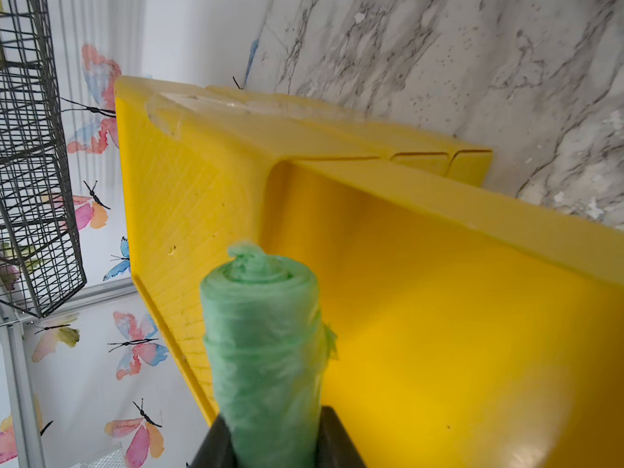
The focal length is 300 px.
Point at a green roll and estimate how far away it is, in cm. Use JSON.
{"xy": [262, 343], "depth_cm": 7.9}
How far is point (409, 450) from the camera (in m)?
0.168
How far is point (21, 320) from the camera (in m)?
0.594
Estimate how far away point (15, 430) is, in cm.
50.5
